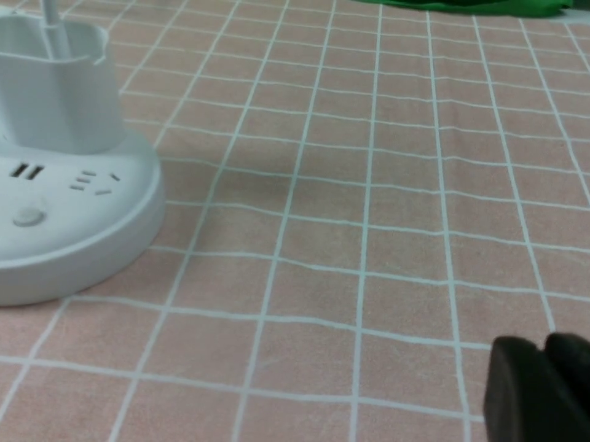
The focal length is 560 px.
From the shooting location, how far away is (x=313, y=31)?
0.54m

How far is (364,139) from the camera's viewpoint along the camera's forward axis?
403 millimetres

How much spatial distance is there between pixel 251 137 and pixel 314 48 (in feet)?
0.51

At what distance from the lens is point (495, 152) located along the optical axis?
395 mm

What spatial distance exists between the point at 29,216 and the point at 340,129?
218 millimetres

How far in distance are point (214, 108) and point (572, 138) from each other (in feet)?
0.89

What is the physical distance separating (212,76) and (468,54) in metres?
0.23

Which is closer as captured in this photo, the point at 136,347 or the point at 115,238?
the point at 136,347

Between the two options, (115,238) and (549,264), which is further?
(549,264)

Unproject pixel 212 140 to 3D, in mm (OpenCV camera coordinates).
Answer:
(-57, -55, 392)

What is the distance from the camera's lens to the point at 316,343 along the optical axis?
0.873 ft

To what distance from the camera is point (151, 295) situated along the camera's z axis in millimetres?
286

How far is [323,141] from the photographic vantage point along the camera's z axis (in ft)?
1.31

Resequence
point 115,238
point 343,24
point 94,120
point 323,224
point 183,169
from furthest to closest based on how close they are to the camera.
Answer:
point 343,24 → point 183,169 → point 323,224 → point 94,120 → point 115,238

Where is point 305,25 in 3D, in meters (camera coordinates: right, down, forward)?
(0.011, -0.189, 0.544)

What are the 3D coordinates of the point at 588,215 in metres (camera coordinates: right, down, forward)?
(0.187, -0.004, 0.346)

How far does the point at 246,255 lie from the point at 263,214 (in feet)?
0.12

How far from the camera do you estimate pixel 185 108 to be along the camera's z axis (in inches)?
16.65

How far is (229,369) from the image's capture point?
255mm

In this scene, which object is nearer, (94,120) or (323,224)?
(94,120)

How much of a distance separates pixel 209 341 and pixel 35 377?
74 mm

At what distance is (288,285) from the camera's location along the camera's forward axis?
293 millimetres

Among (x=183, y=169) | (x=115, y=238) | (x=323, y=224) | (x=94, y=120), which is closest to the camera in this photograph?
(x=115, y=238)
